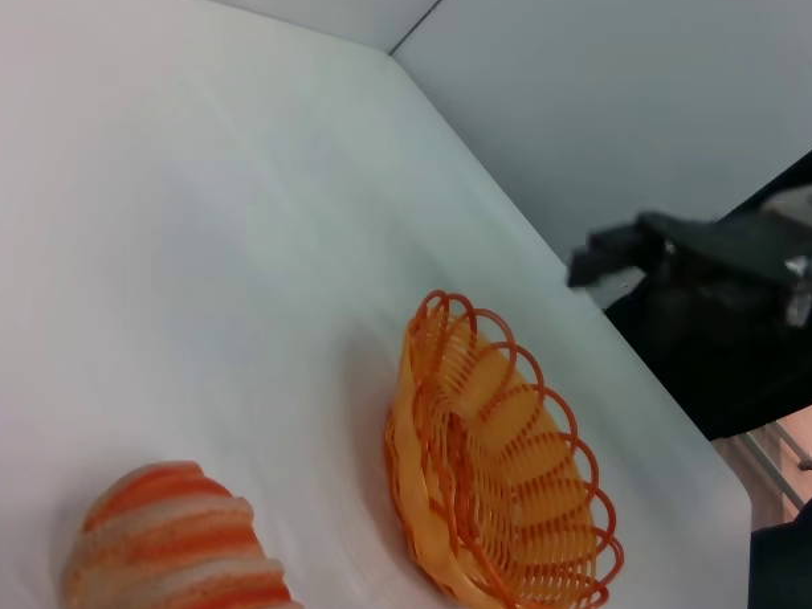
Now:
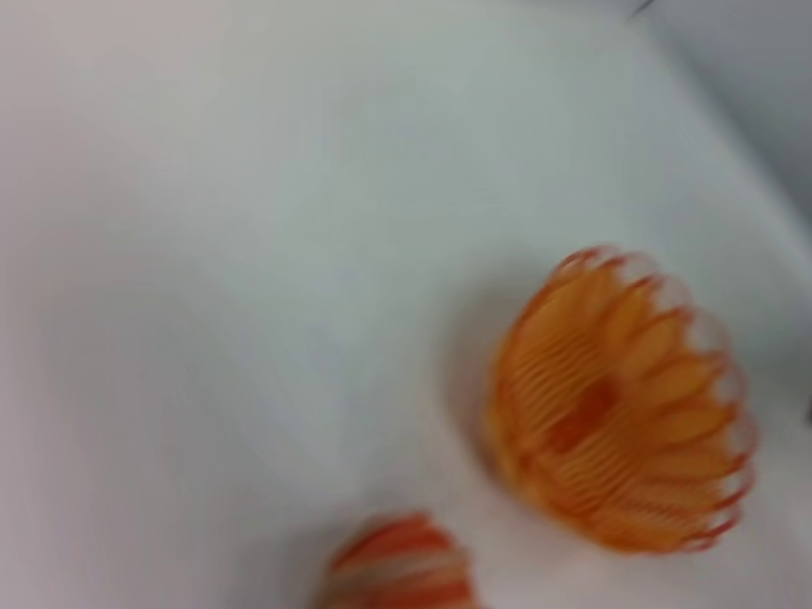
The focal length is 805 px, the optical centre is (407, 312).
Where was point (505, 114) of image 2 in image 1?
[247, 135]
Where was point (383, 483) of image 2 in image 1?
[148, 463]
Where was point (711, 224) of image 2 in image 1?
[456, 245]
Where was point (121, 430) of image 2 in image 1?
out of view
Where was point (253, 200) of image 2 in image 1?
out of view
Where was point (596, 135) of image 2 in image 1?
[340, 163]
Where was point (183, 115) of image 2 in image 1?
out of view
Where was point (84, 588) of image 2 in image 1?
out of view
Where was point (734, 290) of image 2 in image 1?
[484, 299]
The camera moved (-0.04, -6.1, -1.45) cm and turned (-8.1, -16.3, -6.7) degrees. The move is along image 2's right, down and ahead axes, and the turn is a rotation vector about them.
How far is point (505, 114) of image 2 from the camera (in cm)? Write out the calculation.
In image 1: (247, 135)
Lens distortion: small
Corrected for the turn = (247, 135) rotated by (8.1, 16.3, 6.7) degrees = (506, 9)
Disparity in y = 9 − 114 = -105 px
Pixels from centre = 9 − 312 = -303 px
Depth = (focal length × move down − pixels from centre × move ahead) / disparity = (805 × (-6.1) − (-303) × (-1.45)) / (-105) = (-4910.5 − 439.35) / (-105) = -5349.85 / (-105) = 51.0 cm
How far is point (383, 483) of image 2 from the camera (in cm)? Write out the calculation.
In image 1: (148, 463)
Lens distortion: small
Corrected for the turn = (148, 463) rotated by (8.1, 16.3, 6.7) degrees = (379, 326)
Disparity in y = 326 − 483 = -157 px
Pixels from centre = 326 − 312 = 14 px
Depth = (focal length × move down − pixels from centre × move ahead) / disparity = (805 × (-6.1) − 14 × (-1.45)) / (-157) = (-4910.5 − (-20.3)) / (-157) = -4890.2 / (-157) = 31.1 cm
